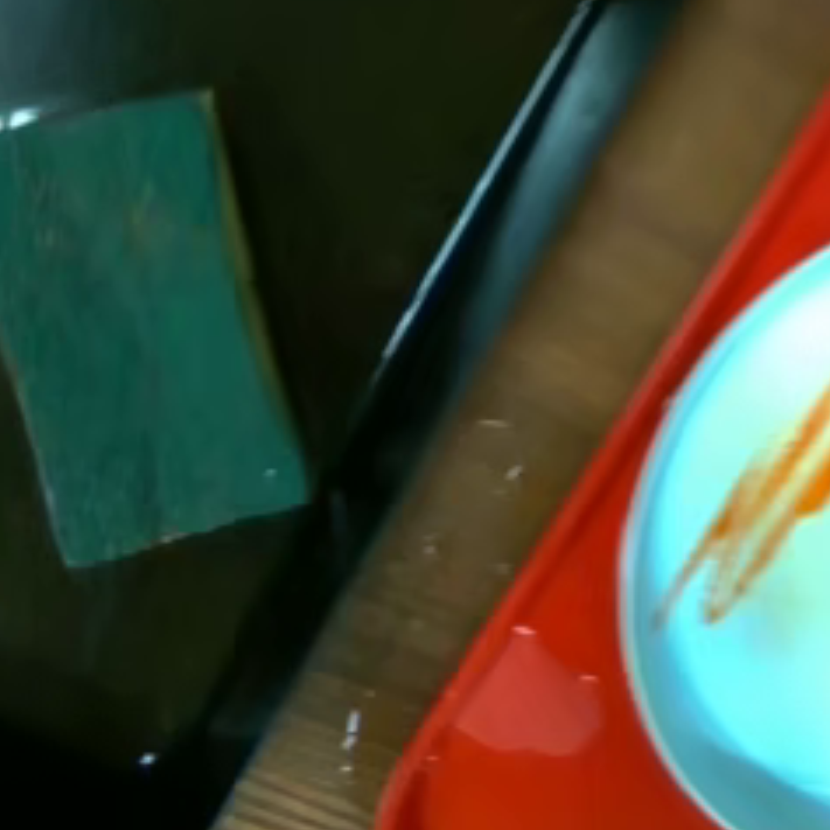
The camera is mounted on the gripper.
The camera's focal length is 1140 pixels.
If I poke the green sponge on its left side, will it slide toward the centre of the photo?
A. yes
B. no
A
Could the gripper sweep through the whole right half of the photo and hit the green sponge?
A. yes
B. no
B
